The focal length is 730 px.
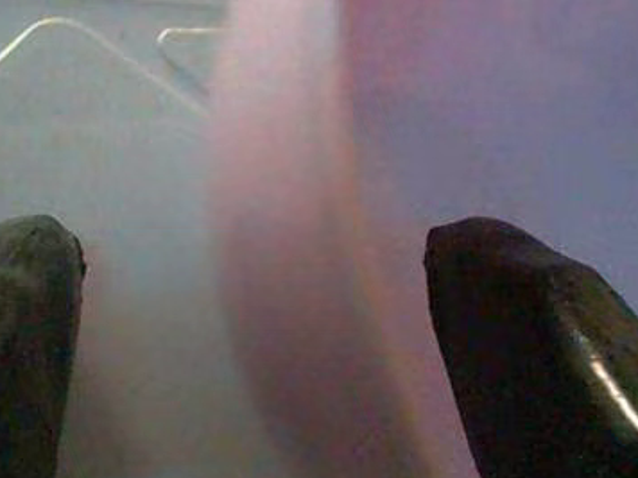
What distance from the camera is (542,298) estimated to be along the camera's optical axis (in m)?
0.074

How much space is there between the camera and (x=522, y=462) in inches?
2.95

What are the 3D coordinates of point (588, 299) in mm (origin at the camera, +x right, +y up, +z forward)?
(26, -6, 74)

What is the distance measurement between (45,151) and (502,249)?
0.071 metres

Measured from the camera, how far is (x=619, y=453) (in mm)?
64

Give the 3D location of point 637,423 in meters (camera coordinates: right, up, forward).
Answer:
(0.026, -0.015, 0.064)

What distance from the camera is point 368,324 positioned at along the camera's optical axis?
3.32 inches

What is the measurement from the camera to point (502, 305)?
3.12 inches

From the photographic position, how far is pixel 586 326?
0.071 m

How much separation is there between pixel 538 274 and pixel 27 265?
5.4 cm

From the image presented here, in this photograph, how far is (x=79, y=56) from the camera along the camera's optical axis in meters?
0.124

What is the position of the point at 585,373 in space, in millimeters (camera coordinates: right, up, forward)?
(24, -12, 68)

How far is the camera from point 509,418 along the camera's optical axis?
0.078m

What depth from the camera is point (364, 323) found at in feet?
0.276
